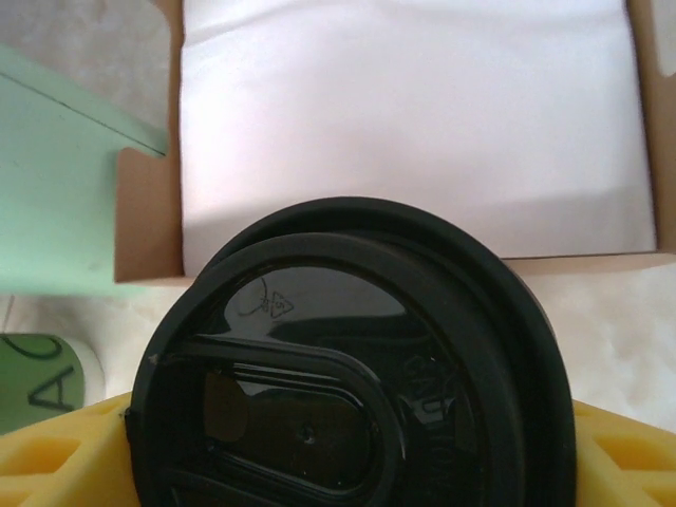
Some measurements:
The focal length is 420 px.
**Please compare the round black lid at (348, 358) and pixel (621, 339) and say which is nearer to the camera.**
The round black lid at (348, 358)

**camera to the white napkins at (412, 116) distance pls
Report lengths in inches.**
7.1 inches

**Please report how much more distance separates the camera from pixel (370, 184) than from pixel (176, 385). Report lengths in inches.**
4.4 inches

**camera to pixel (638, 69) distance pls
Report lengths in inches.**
6.5 inches

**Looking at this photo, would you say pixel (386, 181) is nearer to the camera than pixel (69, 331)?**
Yes

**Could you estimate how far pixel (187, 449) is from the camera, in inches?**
3.1 inches

